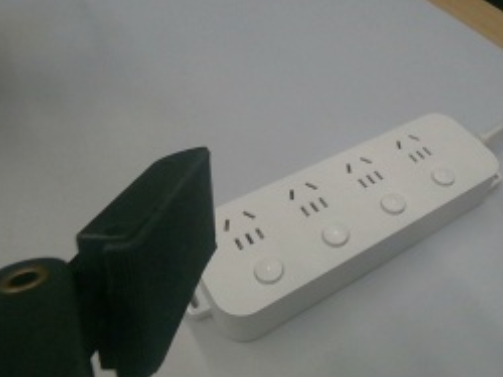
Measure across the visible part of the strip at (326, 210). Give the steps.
Real size ≈ 7.2 cm
Edge pixels: (301, 169), (364, 272)
Apparent size = sqrt((364 - 301)^2 + (272 - 169)^2) = 121 px
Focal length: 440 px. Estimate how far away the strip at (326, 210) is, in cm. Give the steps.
Distance = focal length * real size / apparent size = 440 * 7.2 / 121 = 26.2 cm
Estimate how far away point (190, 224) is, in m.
0.081
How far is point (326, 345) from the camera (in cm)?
23.3
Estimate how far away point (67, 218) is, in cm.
27.4
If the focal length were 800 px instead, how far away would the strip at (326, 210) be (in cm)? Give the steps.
Distance = focal length * real size / apparent size = 800 * 7.2 / 121 = 47.6 cm
